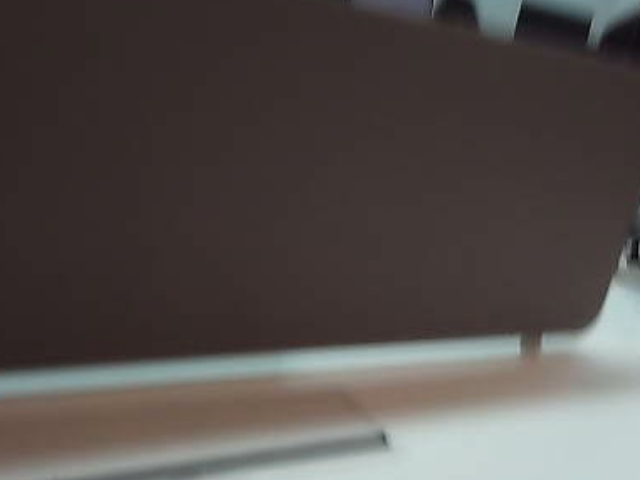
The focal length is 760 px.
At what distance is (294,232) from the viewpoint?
69.6 centimetres

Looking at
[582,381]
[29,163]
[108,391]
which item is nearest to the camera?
[29,163]

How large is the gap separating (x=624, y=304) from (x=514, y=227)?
1.766 feet

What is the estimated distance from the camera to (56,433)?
23.26 inches

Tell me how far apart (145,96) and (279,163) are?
13.0cm

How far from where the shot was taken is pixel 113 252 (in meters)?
0.627

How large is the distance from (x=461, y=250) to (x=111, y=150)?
38.2 cm

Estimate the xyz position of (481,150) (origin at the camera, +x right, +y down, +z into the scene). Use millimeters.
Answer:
(157, -87, 751)

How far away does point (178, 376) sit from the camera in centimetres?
71.7

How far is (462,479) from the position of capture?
2.122ft

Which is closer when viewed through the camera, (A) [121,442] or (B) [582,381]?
(A) [121,442]

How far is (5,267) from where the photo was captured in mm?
593

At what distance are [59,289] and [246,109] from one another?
0.693ft

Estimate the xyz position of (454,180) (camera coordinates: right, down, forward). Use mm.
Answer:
(132, -58, 753)

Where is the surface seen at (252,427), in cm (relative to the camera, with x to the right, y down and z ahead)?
(-5.9, 16.4, 65.7)

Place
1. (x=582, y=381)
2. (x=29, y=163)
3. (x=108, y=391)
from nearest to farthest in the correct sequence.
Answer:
(x=29, y=163) → (x=108, y=391) → (x=582, y=381)

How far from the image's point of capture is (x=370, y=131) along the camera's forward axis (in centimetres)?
68.4

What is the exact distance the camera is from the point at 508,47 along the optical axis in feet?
2.335

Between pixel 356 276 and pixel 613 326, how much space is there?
0.556 metres

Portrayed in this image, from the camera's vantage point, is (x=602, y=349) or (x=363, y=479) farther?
(x=602, y=349)

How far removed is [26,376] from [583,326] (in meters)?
0.659

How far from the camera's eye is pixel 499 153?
764 mm

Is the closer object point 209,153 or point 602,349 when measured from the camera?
point 209,153
